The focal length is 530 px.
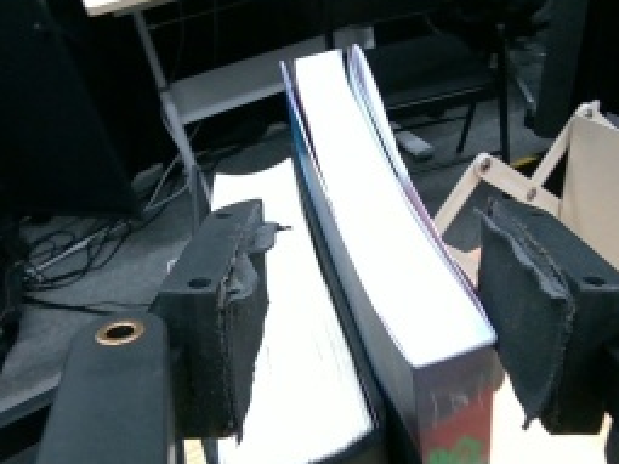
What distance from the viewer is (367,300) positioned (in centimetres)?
10.3

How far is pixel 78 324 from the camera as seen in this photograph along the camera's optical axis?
148.5 centimetres

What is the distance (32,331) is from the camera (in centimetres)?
149.7

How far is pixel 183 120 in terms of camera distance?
73.09 inches

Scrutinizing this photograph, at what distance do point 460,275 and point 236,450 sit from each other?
0.205 feet

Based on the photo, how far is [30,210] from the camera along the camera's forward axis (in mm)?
1816

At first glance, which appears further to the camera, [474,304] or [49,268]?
[49,268]

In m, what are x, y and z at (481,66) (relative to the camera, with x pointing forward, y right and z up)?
(1.383, 0.456, 0.435)

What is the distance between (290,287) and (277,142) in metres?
2.087

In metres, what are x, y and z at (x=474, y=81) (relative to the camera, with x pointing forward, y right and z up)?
(1.325, 0.418, 0.380)

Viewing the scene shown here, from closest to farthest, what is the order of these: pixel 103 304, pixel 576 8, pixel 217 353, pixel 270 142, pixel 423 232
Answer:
1. pixel 217 353
2. pixel 423 232
3. pixel 576 8
4. pixel 103 304
5. pixel 270 142

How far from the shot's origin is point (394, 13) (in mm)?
1232

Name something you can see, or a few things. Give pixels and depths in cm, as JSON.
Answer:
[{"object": "thick black-covered book", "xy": [299, 389], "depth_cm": 12.5}]

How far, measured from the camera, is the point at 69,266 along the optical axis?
1727 millimetres

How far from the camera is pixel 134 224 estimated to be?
72.99 inches

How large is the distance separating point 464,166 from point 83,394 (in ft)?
5.789

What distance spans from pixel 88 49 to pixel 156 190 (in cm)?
58.5

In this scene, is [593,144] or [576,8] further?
[576,8]
